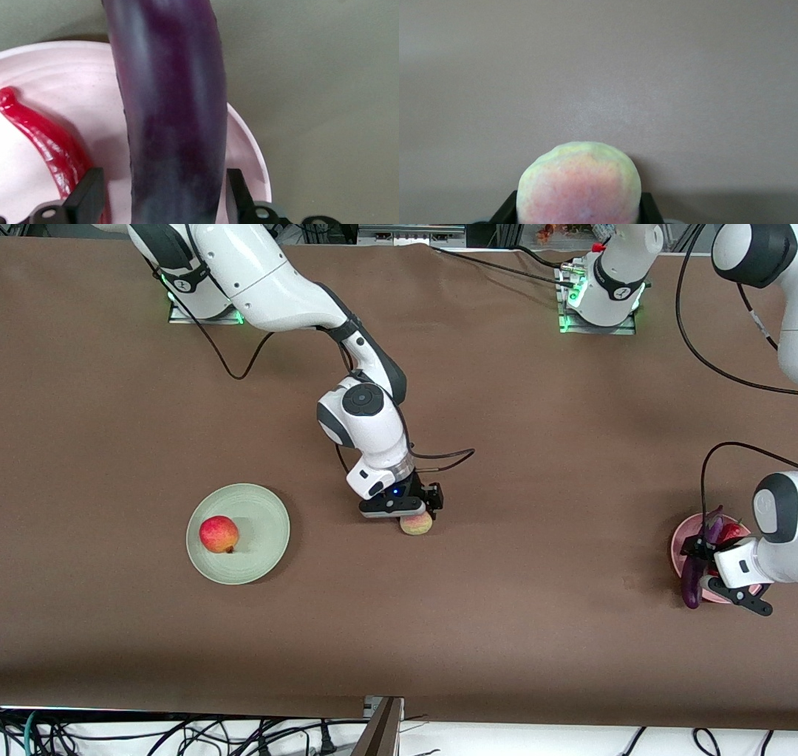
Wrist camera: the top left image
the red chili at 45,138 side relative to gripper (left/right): left
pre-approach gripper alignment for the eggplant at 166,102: 0 cm to the right, then 6 cm up
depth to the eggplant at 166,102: 10 cm
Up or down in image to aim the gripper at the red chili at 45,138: up
